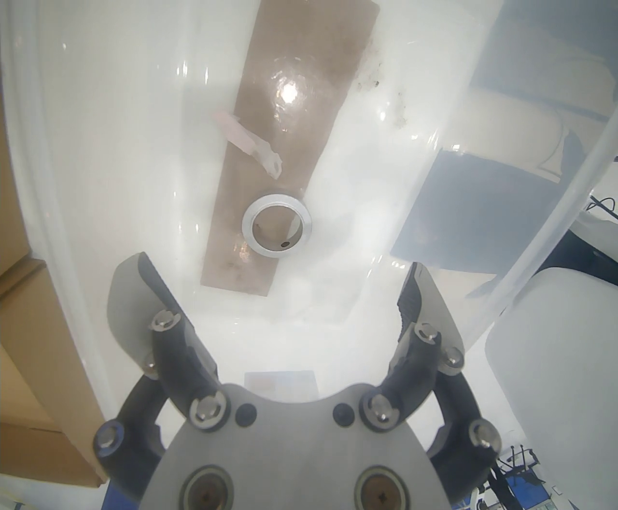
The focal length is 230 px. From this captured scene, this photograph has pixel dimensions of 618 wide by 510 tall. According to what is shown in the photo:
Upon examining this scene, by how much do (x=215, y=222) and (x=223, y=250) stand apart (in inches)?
0.98

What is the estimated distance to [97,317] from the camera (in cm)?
20.9

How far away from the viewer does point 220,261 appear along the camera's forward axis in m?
0.195

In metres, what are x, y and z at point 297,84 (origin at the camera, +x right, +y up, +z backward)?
(-0.001, 0.105, -0.139)

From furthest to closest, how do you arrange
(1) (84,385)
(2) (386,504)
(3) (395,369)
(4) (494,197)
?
(1) (84,385) → (4) (494,197) → (3) (395,369) → (2) (386,504)

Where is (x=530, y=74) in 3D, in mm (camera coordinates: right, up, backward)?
(165, 128, -144)

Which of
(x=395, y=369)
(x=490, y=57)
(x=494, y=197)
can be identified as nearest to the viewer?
(x=395, y=369)

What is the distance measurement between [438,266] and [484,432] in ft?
0.616

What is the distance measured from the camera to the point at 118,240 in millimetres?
174

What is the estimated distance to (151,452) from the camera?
2.43 inches

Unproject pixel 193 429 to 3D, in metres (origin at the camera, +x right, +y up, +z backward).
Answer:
(-0.026, -0.044, -0.056)

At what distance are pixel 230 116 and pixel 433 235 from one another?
0.622 feet

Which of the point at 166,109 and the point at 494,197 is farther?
the point at 494,197

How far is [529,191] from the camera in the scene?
19.2cm

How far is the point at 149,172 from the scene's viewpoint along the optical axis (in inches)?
6.01

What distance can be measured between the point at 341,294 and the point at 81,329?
10.14 inches

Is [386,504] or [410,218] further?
[410,218]

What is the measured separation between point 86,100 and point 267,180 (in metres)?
0.118

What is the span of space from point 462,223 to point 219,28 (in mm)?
230

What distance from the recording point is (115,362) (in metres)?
0.243

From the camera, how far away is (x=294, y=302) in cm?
22.9

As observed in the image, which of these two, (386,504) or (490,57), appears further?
(490,57)

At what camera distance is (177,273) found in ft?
0.641
